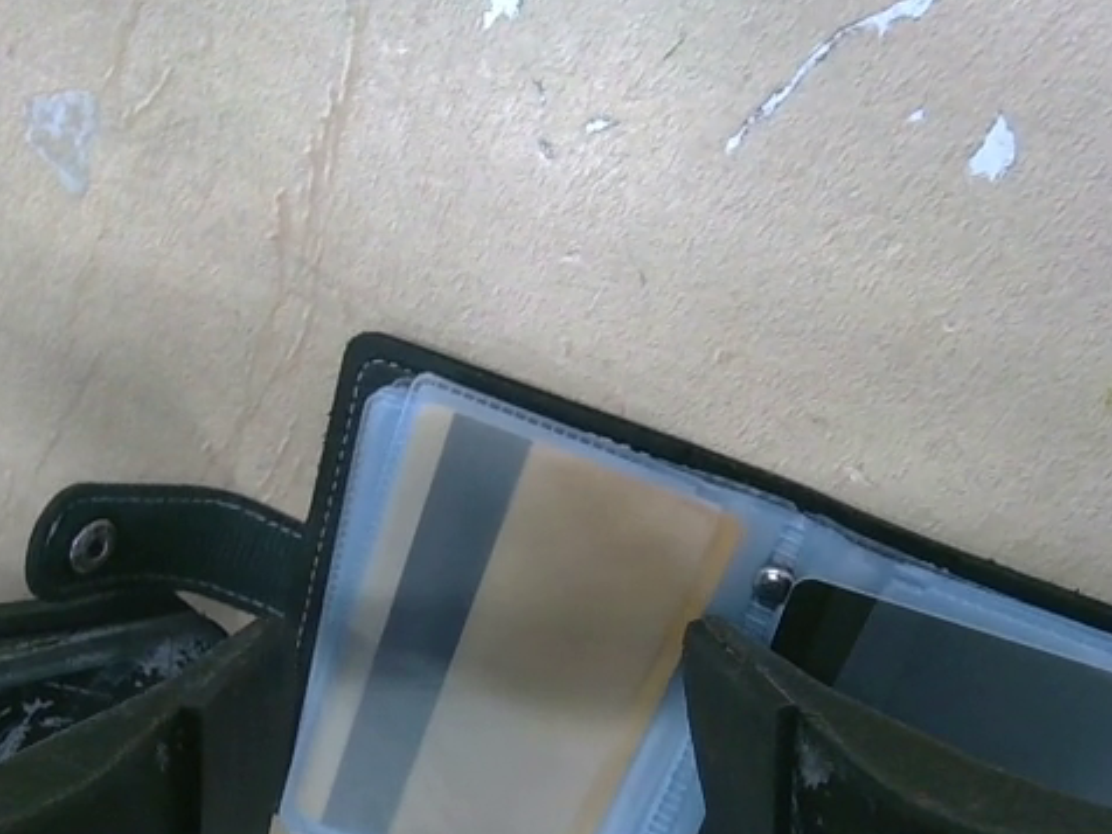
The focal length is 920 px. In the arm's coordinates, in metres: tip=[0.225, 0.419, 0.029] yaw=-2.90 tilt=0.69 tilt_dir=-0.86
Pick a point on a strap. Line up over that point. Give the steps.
Strap: pixel (218, 545)
Where the gripper would land: (507, 619)
Offset right in the image ≈ -0.058 m
Offset up in the image ≈ 0.007 m
Image right, in the arm's axes = (cos(yaw), sin(yaw)) = (cos(-2.90), sin(-2.90)) = (-0.971, -0.239)
Image up, in the arm's axes = (-sin(yaw), cos(yaw)) = (0.239, -0.971)
Move = offset right × image right + offset up × image up = -0.058 × (-0.971, -0.239) + 0.007 × (0.239, -0.971) = (0.058, 0.007) m
Goal = tip + move = (0.225, 0.419) + (0.058, 0.007) = (0.283, 0.426) m
Distance to move = √(0.058² + 0.007²) = 0.058 m
Lined up already (within 0.02 m)? 0.058 ≥ 0.02, so no
